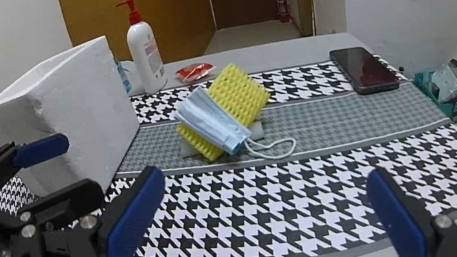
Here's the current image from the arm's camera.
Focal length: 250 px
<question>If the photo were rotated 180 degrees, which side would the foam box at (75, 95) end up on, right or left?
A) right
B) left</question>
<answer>A</answer>
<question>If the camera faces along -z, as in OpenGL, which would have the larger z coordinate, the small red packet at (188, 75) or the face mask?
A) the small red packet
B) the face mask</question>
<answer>B</answer>
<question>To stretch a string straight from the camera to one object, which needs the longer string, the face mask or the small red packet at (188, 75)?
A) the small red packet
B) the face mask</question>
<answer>A</answer>
